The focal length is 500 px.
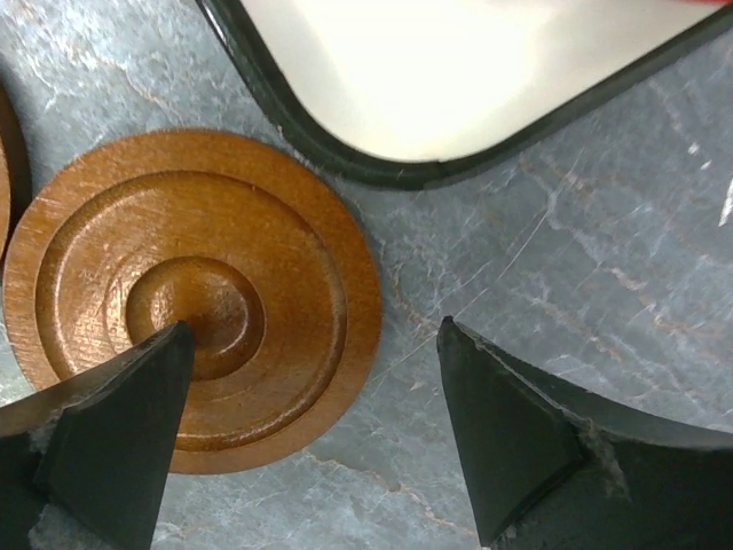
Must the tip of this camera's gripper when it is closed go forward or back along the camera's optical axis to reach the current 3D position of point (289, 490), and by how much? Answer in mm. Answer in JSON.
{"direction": "forward", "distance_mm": 29}

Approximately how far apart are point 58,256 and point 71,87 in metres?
0.047

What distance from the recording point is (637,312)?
0.573 ft

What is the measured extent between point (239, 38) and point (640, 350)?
0.533 ft

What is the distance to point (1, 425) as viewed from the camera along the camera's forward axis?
68 mm

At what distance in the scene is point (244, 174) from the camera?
134 millimetres

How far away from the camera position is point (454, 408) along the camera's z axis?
13.6 cm

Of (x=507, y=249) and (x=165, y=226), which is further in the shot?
(x=507, y=249)

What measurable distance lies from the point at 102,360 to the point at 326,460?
84 millimetres

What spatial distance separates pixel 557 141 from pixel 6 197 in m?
0.156

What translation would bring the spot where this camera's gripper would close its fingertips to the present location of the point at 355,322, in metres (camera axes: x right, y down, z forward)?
(0.012, -0.003, 0.004)

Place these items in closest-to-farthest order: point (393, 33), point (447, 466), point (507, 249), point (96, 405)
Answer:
point (96, 405)
point (393, 33)
point (507, 249)
point (447, 466)

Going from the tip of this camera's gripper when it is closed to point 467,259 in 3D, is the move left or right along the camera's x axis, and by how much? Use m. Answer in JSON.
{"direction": "right", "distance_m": 0.047}

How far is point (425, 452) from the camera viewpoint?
181mm

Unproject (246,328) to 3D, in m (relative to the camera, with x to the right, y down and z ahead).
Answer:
(-0.037, 0.016, 0.150)

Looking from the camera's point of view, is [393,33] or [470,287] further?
[470,287]

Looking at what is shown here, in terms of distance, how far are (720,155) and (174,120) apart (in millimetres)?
163

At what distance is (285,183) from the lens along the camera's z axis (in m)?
0.137

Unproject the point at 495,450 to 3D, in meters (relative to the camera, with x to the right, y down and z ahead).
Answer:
(0.026, 0.036, 0.105)

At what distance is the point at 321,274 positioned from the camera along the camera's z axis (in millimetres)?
148

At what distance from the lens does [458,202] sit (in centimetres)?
15.3

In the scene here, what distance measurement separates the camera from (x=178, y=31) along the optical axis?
0.126 metres

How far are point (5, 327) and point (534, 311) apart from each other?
16.9cm

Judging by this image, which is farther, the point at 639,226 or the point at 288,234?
the point at 639,226

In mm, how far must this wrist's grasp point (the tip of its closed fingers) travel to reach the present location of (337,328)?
8

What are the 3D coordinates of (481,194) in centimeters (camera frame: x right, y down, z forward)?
(3.4, -2.4, 15.3)

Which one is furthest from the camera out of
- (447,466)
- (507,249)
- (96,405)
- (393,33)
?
(447,466)
